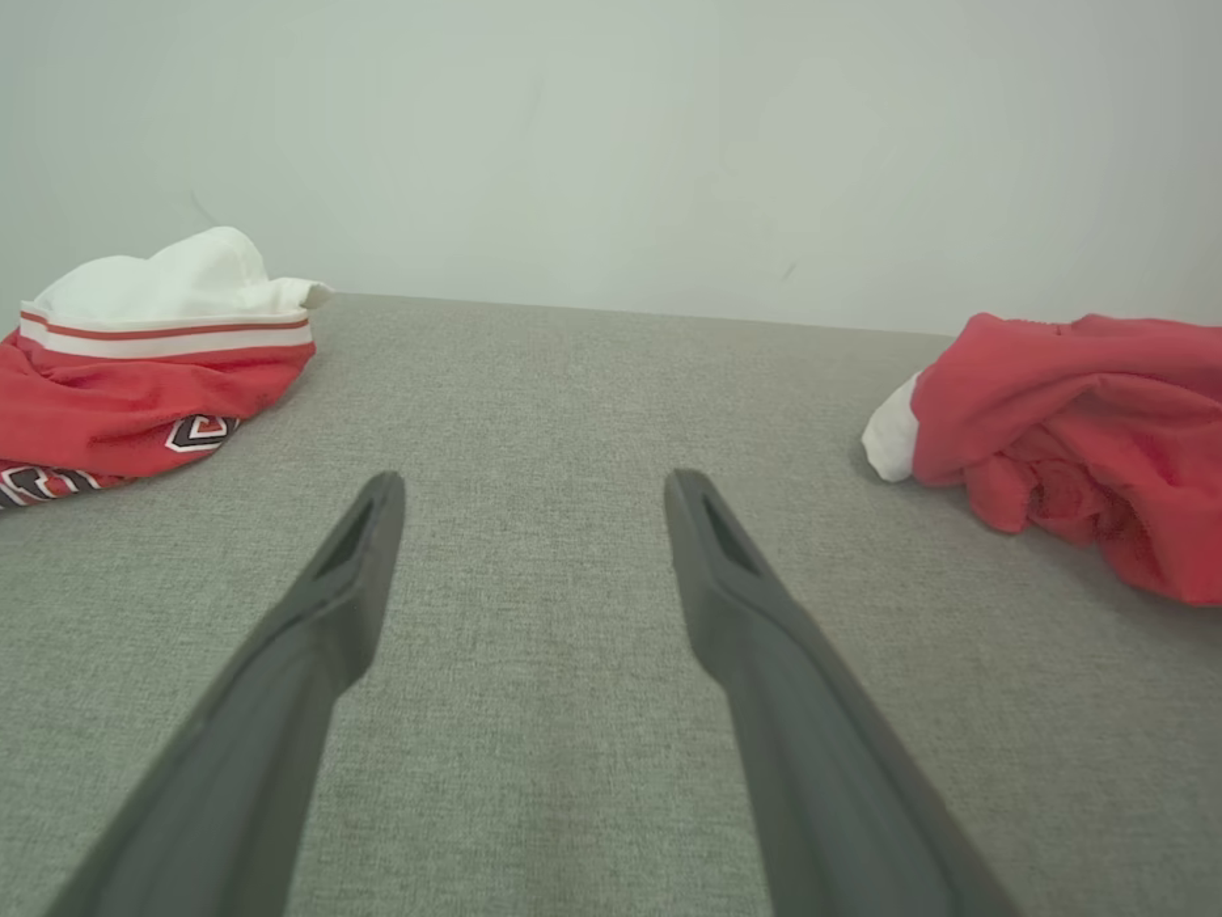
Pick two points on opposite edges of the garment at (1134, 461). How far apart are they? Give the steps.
True size ≈ 10.1 cm
Edges: (1107, 561), (1174, 322)
Size in the image = √((1174 - 1107)² + (561 - 322)²) = 248 px
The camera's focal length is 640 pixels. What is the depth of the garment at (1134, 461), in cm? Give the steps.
Depth = focal length × true size / size in the image = 640 × 10.1 / 248 = 26.1 cm
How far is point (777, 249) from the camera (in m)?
0.651
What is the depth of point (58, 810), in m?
0.177
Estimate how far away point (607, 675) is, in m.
0.217
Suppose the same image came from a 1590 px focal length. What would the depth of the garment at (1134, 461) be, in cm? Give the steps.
Depth = focal length × true size / size in the image = 1590 × 10.1 / 248 = 64.8 cm
